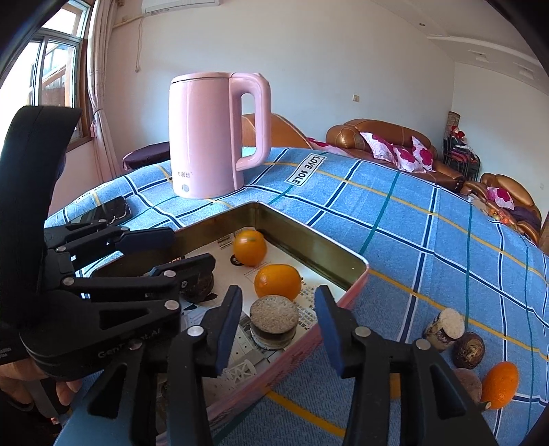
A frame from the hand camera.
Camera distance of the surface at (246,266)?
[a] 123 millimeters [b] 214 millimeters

b

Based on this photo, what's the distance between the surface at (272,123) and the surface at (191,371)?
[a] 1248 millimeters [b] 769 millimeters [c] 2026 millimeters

a

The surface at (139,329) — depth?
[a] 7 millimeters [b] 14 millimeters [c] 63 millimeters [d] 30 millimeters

c

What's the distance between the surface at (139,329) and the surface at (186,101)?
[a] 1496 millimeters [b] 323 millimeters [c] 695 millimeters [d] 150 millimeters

b

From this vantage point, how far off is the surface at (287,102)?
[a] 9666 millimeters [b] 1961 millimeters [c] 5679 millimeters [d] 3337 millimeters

b

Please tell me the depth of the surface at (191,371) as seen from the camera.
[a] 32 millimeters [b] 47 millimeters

b

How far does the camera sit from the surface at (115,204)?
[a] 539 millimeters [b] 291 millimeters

b

